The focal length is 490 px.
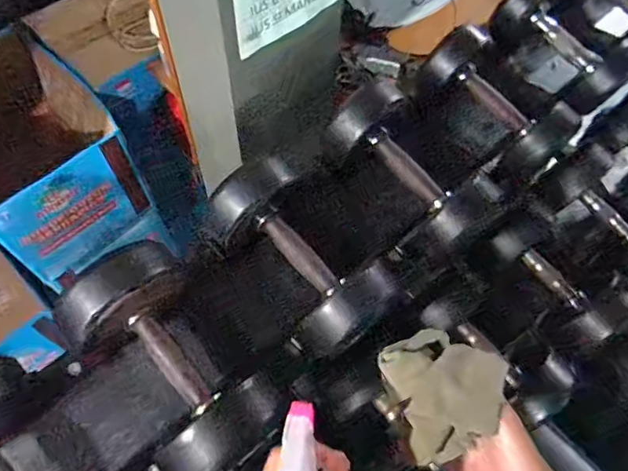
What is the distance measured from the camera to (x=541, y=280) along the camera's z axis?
3.179 feet

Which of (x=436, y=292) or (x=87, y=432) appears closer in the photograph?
(x=87, y=432)

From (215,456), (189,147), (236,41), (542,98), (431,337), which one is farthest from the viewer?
(189,147)

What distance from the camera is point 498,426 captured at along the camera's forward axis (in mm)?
379

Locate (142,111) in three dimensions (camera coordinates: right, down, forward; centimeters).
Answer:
(-37.2, -26.8, 106.1)

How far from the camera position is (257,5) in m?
0.70

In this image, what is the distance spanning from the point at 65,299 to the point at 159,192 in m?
0.62

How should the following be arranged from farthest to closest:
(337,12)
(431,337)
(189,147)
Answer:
(189,147)
(337,12)
(431,337)

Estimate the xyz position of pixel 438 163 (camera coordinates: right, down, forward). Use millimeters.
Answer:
(235, -136, 936)

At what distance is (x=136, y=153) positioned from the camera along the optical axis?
1.08 m

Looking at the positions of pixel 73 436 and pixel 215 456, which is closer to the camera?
pixel 215 456

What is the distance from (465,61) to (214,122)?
18.15 inches

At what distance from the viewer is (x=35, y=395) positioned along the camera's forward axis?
56.6cm

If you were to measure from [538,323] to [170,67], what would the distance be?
860 mm

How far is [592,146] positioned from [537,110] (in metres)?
0.15

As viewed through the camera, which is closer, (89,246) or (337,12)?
(337,12)

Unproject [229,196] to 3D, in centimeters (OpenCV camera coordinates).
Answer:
(-10.8, -5.0, 62.6)

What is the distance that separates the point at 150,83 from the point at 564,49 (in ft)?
2.66

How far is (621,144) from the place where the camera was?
1.19m

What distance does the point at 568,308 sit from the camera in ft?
3.14

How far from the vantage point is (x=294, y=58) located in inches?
32.67

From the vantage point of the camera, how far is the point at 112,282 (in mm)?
564

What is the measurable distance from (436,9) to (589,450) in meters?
0.99
